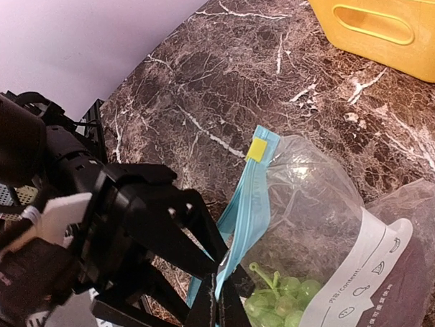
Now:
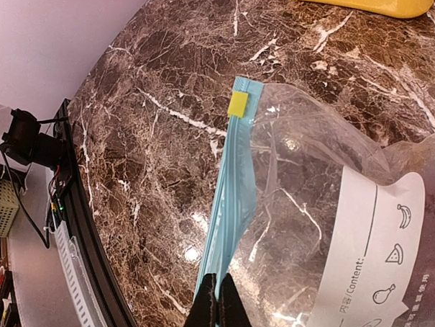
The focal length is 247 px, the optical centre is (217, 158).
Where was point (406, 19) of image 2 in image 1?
[432, 83]
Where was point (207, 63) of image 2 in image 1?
[249, 96]
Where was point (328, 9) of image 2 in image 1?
[364, 62]
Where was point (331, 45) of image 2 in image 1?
[364, 99]
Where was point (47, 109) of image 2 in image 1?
[79, 106]
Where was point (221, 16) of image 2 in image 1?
[265, 50]
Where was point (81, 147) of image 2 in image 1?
[114, 151]
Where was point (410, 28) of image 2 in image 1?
[434, 92]
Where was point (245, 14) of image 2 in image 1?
[288, 53]
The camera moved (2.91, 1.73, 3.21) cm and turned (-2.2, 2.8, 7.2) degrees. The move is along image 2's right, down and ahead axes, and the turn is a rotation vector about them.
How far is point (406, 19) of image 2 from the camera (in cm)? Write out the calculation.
Match in image 1: (432, 83)
Lens distortion: too large to triangulate
Estimated depth ≈ 16.7 cm
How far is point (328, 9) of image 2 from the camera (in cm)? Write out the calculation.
Match in image 1: (364, 62)
Lens distortion: too large to triangulate
Estimated depth ≈ 22.0 cm
